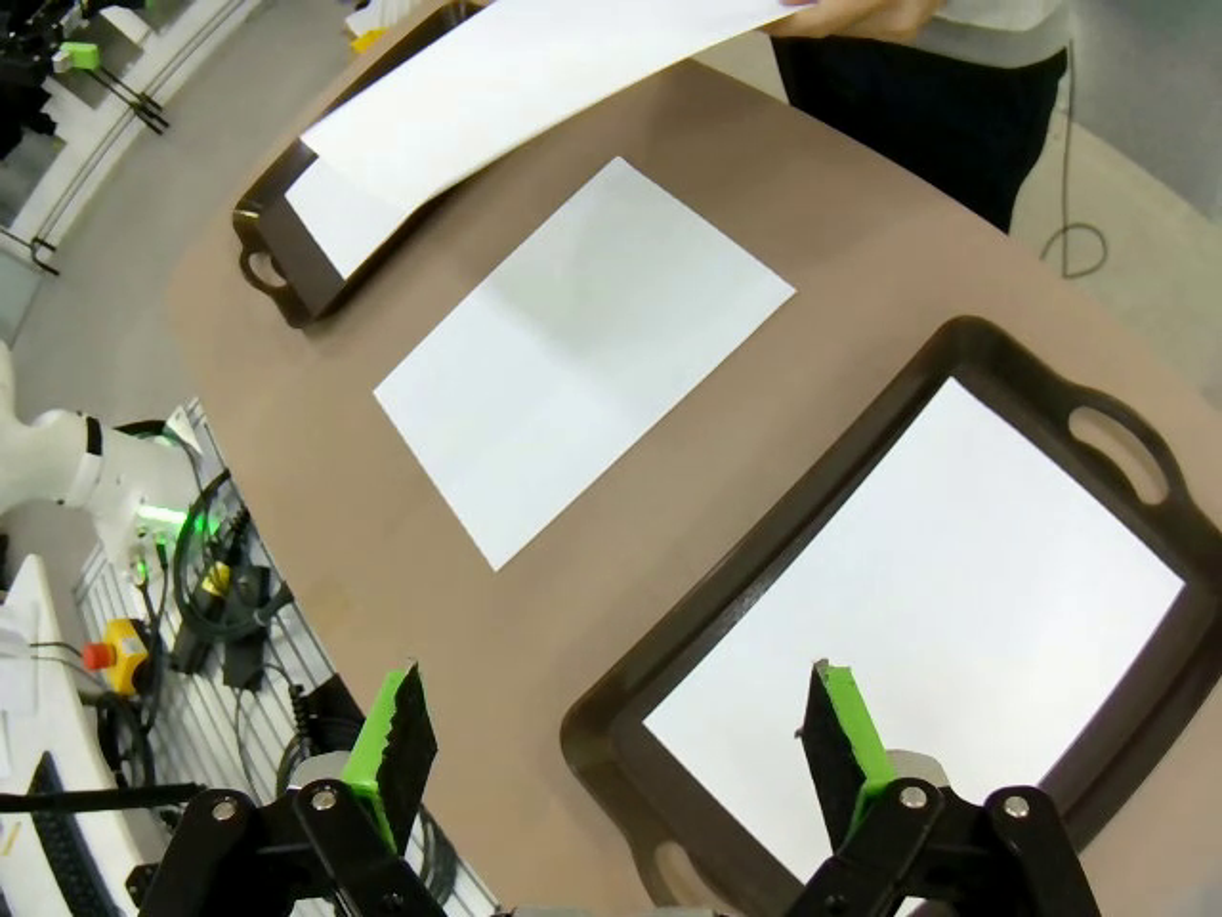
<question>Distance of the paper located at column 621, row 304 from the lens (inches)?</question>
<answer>20in.</answer>
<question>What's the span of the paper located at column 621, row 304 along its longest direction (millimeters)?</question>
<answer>294mm.</answer>
